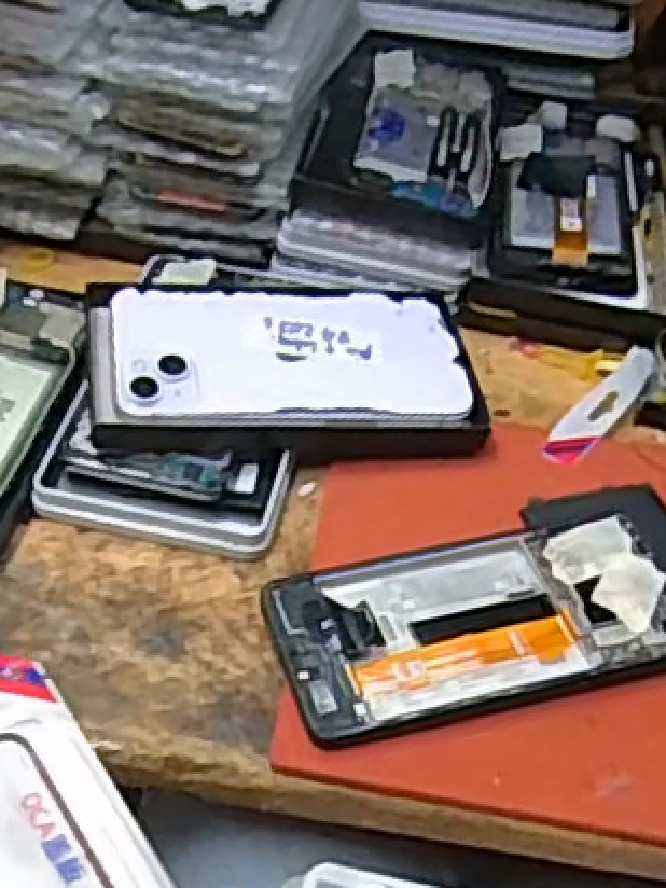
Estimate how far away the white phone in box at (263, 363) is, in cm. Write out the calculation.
Opposite edges: (85, 376), (479, 386)
Physical size ≈ 17.9 cm
Apparent size = √((479 − 85)² + (386 − 376)²) = 394 px
Focal length ≈ 1210 px
Depth = focal length × physical size / apparent size = 1210 × 17.9 / 394 = 55.0 cm
